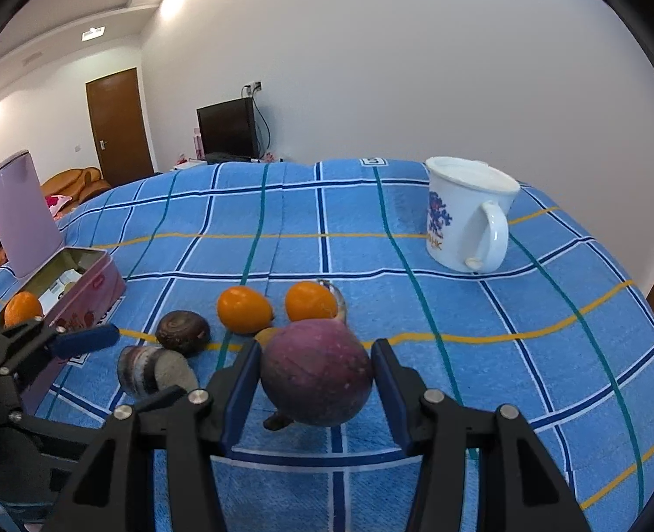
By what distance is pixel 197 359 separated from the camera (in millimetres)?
166

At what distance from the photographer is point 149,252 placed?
0.282m

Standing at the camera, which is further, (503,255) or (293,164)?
(293,164)

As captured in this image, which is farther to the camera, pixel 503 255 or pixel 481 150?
pixel 481 150

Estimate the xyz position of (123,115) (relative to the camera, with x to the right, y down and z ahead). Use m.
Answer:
(-3.111, -2.412, 2.749)

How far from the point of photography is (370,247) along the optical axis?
281mm

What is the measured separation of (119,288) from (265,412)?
21.3 cm

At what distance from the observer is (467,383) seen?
0.142 m

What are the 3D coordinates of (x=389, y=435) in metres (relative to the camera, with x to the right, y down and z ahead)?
(0.035, 0.092, 0.121)

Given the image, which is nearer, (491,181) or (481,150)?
(491,181)

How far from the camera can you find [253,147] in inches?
64.81

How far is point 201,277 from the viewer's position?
240 mm

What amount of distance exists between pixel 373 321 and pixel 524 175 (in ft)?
3.669

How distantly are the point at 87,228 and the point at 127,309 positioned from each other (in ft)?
0.962

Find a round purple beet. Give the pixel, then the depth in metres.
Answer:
[316,371], 0.094 metres

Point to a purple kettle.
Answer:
(22,214)

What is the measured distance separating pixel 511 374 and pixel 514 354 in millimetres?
21

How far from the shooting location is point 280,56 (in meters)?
1.283

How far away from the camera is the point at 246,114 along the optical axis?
59.96 inches
